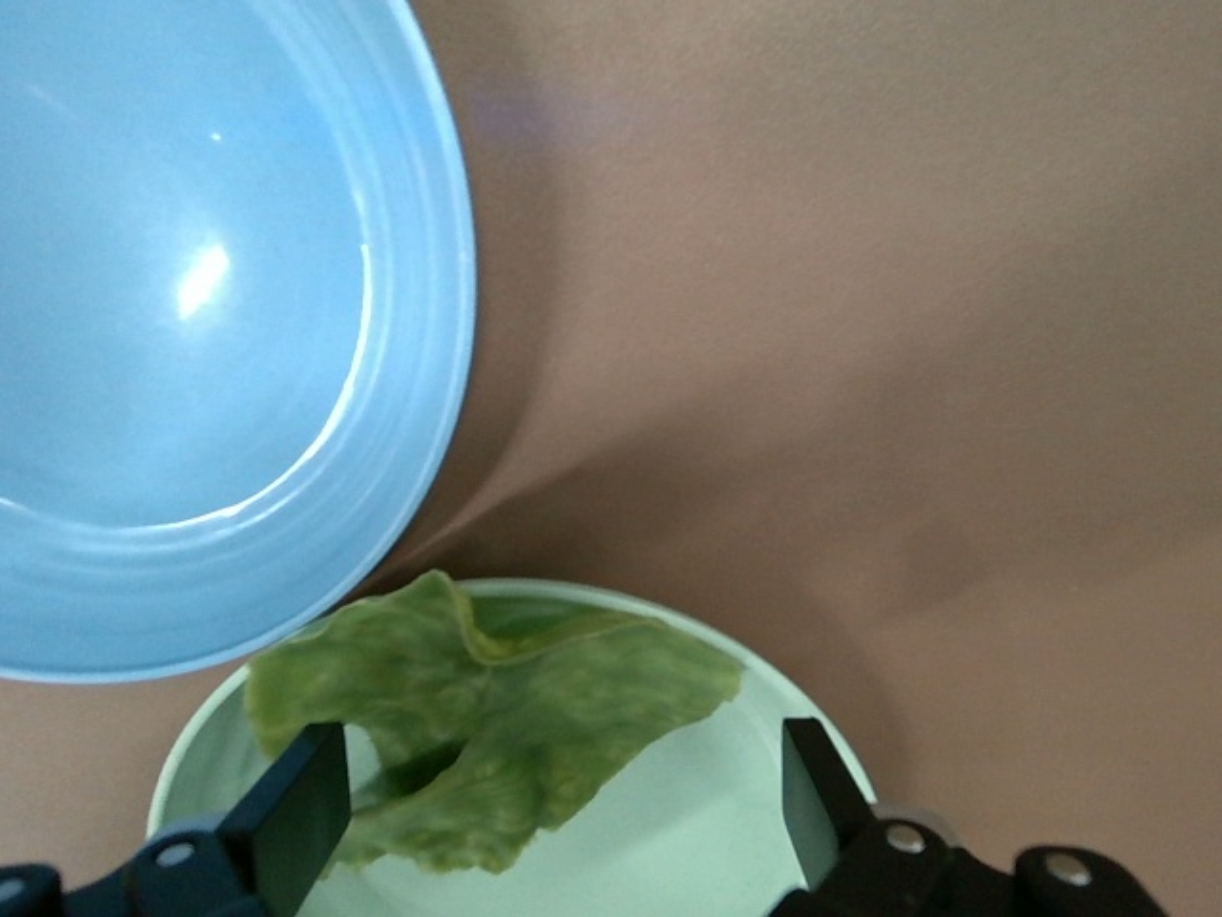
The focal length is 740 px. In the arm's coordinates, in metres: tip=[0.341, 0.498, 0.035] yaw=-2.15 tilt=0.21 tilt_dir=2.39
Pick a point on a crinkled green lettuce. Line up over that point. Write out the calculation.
Crinkled green lettuce: at (497, 736)
Spot straight below the gripper: (573, 685)
Gap right in the picture: about -0.019 m
Gap up in the picture: about -0.015 m
Picture right, in the arm's axes = (cos(yaw), sin(yaw)) = (cos(-2.15), sin(-2.15)) = (-0.547, -0.837)
Picture up, in the arm's axes = (-sin(yaw), cos(yaw)) = (0.837, -0.547)
Move = gap right * picture right + gap up * picture up = -0.019 * (-0.547, -0.837) + (-0.015) * (0.837, -0.547) = (-0.002, 0.024) m
Target = tip + move = (0.341, 0.498) + (-0.002, 0.024) = (0.339, 0.522) m
Distance to move = sqrt((-0.002)^2 + 0.024^2) = 0.024 m
Lined up before the move (within 0.02 m)? 0.024 >= 0.02, so no
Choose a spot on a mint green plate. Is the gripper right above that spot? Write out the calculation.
Mint green plate: at (707, 843)
Spot straight below the gripper: (573, 685)
Gap right in the picture: about 0.037 m
Gap up in the picture: about -0.066 m
Picture right, in the arm's axes = (cos(yaw), sin(yaw)) = (cos(-2.15), sin(-2.15)) = (-0.547, -0.837)
Picture up, in the arm's axes = (-sin(yaw), cos(yaw)) = (0.837, -0.547)
Move = gap right * picture right + gap up * picture up = 0.037 * (-0.547, -0.837) + (-0.066) * (0.837, -0.547) = (-0.075, 0.005) m
Target = tip + move = (0.341, 0.498) + (-0.075, 0.005) = (0.266, 0.503) m
Distance to move = sqrt((-0.075)^2 + 0.005^2) = 0.075 m
Lined up (within 0.02 m)? 0.075 >= 0.02, so no
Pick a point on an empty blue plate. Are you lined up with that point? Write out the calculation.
Empty blue plate: at (172, 323)
Spot straight below the gripper: (573, 685)
Gap right in the picture: about -0.094 m
Gap up in the picture: about 0.085 m
Picture right, in the arm's axes = (cos(yaw), sin(yaw)) = (cos(-2.15), sin(-2.15)) = (-0.547, -0.837)
Picture up, in the arm's axes = (-sin(yaw), cos(yaw)) = (0.837, -0.547)
Move = gap right * picture right + gap up * picture up = -0.094 * (-0.547, -0.837) + 0.085 * (0.837, -0.547) = (0.123, 0.032) m
Target = tip + move = (0.341, 0.498) + (0.123, 0.032) = (0.464, 0.530) m
Distance to move = sqrt(0.123^2 + 0.032^2) = 0.127 m
Lined up (within 0.02 m)? 0.127 >= 0.02, so no
